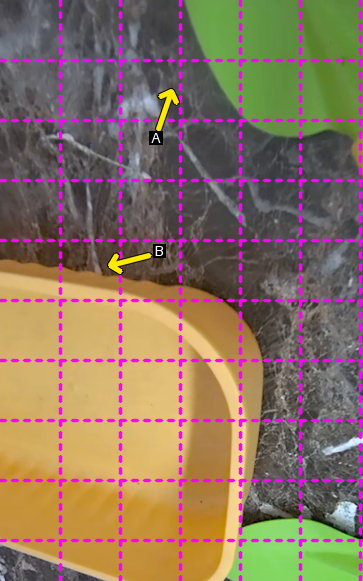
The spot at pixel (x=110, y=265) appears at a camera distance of 24.7 centimetres.
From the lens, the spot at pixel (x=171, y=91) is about 21.7 centimetres away.
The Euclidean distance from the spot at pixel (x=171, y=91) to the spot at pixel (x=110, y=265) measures 8.0 centimetres.
